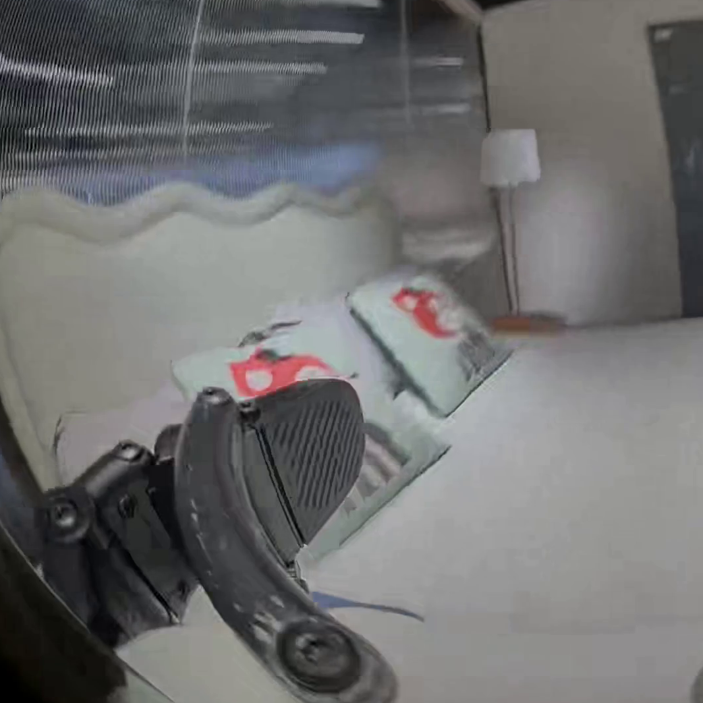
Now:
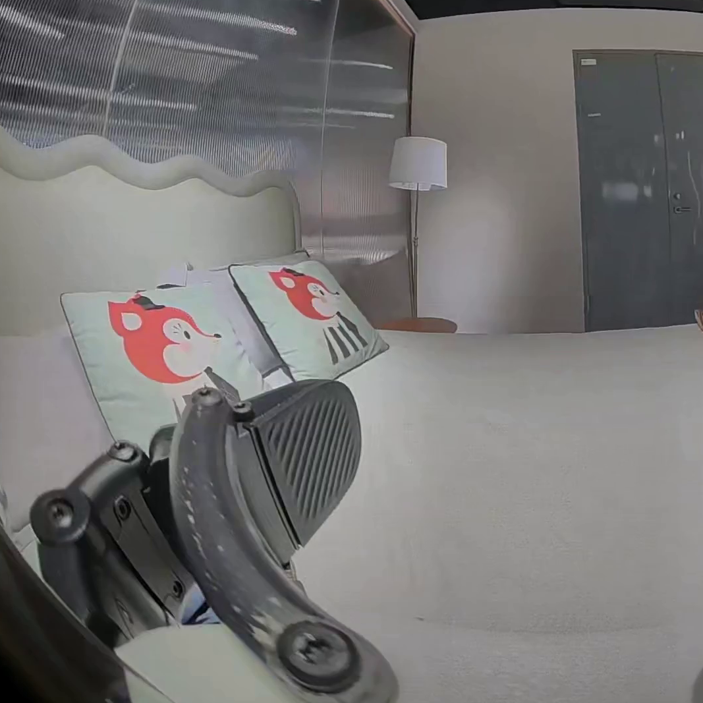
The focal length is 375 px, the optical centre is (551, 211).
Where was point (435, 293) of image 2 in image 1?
[532, 284]
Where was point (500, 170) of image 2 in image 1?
[586, 153]
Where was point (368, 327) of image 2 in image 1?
[489, 334]
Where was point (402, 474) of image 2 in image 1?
[578, 494]
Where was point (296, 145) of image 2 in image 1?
[385, 154]
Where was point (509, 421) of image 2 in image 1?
[665, 425]
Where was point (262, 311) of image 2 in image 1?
[388, 338]
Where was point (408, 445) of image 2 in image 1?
[572, 462]
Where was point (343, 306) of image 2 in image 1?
[465, 317]
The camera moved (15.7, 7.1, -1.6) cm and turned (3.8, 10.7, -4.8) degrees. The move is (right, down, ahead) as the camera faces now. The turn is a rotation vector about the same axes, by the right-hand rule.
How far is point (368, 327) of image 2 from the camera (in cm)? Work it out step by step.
In image 1: (489, 334)
Lens distortion: too large to triangulate
Depth ~ 109.5 cm
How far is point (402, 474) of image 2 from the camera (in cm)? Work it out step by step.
In image 1: (578, 494)
Lens distortion: too large to triangulate
Depth ~ 49.2 cm
